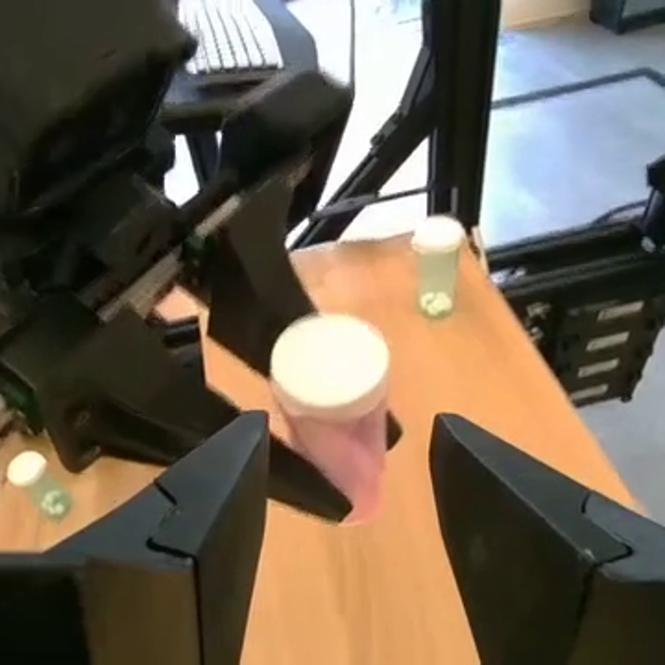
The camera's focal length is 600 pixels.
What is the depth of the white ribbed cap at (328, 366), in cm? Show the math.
Actual size: about 2.6 cm
Edge pixels: (272, 366), (388, 366)
Size in the image = 388 - 272 = 116 px
Distance from the camera = focal length * actual size / size in the image = 600 * 2.6 / 116 = 13.4 cm
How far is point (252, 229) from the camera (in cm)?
17.1
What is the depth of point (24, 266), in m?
0.147
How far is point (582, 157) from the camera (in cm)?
219.4
